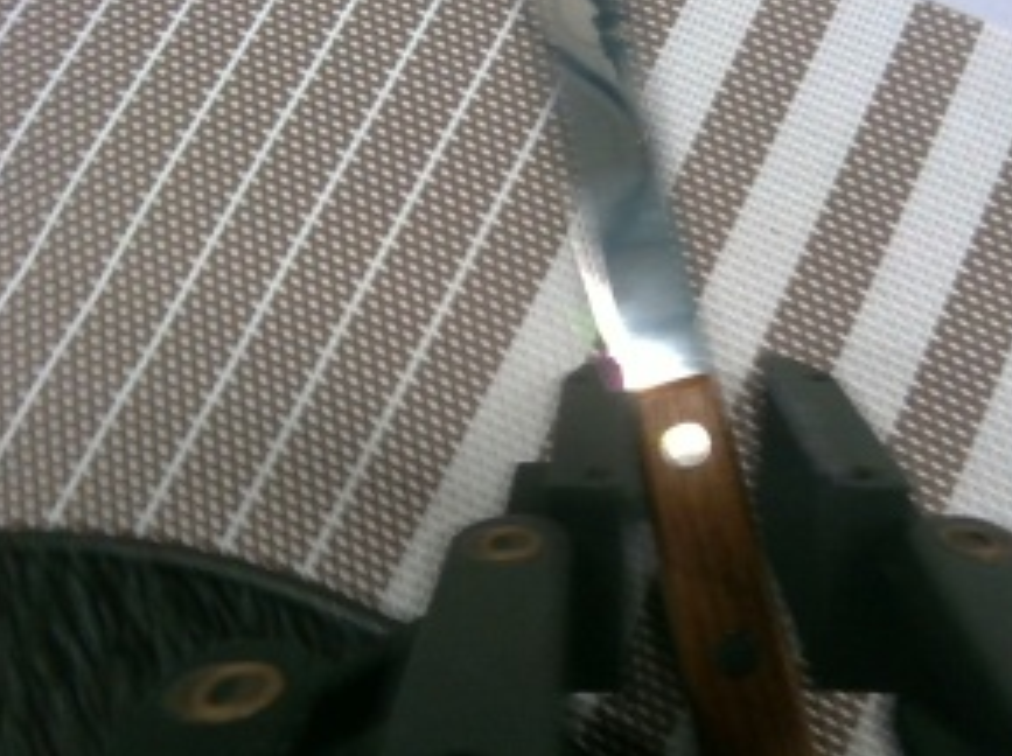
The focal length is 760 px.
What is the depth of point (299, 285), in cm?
11.7
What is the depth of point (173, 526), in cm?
11.1
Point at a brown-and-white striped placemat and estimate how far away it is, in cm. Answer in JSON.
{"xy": [232, 309], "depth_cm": 11.6}
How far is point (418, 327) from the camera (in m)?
0.115
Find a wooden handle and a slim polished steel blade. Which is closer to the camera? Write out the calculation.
Wooden handle: pixel (740, 670), depth: about 8.2 cm
Slim polished steel blade: pixel (625, 246), depth: about 11.1 cm
Depths: 8.2 < 11.1
Closer to the camera: wooden handle
